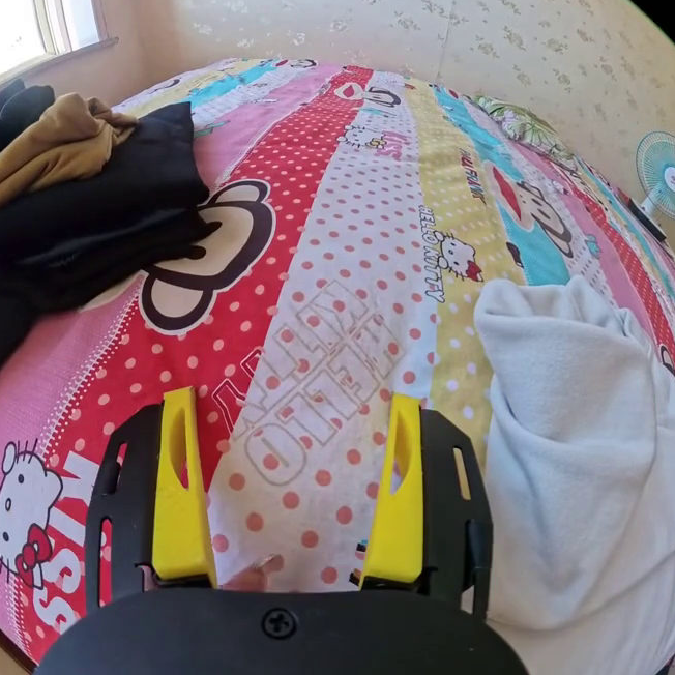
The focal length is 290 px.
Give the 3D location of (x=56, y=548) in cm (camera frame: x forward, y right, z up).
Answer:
(7.4, -13.8, -9.7)

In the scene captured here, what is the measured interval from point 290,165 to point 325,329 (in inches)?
9.09

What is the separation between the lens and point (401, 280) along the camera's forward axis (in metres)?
0.21

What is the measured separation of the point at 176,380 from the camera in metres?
0.14

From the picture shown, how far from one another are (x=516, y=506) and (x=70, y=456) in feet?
0.73

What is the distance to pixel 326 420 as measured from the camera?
0.14 metres

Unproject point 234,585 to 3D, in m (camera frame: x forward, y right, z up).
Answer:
(0.087, -0.041, -0.102)

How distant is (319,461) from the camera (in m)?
0.13

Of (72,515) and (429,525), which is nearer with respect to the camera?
(429,525)

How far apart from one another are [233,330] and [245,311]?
0.053 ft

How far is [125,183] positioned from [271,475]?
0.726 feet

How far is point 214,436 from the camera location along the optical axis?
0.13m

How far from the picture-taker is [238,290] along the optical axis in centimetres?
18.5

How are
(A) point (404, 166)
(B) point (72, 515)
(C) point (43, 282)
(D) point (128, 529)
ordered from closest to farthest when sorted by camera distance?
1. (D) point (128, 529)
2. (B) point (72, 515)
3. (C) point (43, 282)
4. (A) point (404, 166)

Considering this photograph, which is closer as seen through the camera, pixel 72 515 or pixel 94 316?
pixel 72 515

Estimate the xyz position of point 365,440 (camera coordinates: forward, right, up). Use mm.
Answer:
(138, 15, -50)

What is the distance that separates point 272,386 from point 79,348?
13.8cm

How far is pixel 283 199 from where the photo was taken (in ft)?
0.84

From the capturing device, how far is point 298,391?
0.486 ft

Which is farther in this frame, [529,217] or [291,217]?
[529,217]

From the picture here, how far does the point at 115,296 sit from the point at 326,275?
15.4 cm

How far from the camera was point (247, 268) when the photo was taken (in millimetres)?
198

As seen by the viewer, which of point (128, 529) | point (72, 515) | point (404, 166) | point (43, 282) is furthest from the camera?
point (404, 166)
